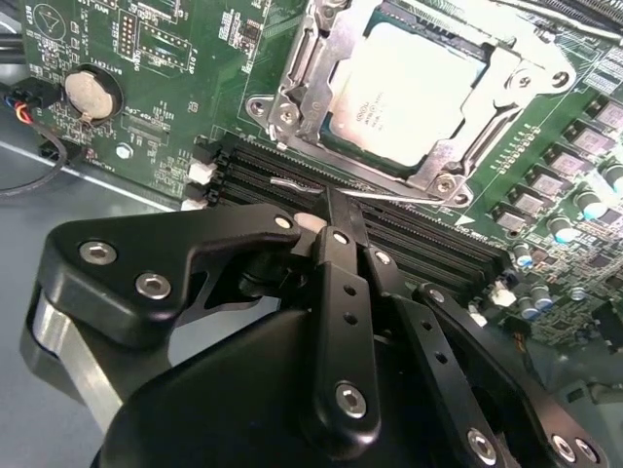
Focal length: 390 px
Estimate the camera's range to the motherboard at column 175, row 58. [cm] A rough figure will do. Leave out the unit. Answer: 15
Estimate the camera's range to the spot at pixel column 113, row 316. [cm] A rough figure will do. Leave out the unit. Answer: 7
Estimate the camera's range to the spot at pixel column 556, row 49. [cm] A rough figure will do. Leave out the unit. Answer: 13
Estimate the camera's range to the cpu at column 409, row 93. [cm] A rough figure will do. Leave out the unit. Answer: 14
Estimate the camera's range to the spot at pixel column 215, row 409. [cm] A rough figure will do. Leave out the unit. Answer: 6
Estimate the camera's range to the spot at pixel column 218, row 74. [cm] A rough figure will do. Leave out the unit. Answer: 15
